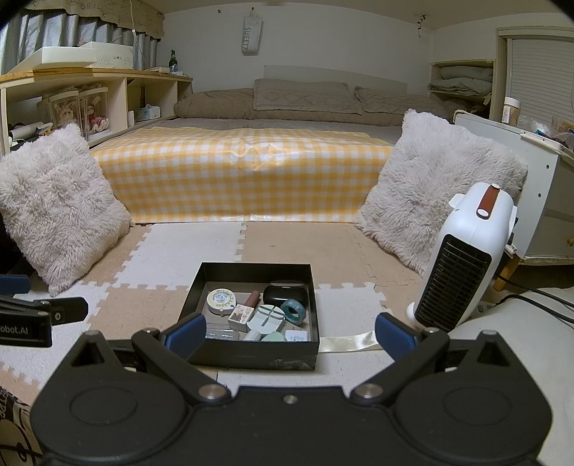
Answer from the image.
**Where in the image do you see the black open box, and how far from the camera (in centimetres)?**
[255, 355], 33.6cm

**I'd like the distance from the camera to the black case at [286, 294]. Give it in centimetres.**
46.0cm.

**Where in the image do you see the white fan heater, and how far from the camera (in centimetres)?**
[459, 265], 30.1cm

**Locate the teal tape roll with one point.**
[293, 311]

